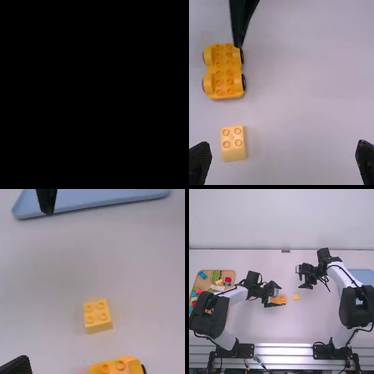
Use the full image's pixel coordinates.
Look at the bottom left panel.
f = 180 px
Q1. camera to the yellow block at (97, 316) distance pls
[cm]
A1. The yellow block at (97, 316) sits about 21.7 cm away.

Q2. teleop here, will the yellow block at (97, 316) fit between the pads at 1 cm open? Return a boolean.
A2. False

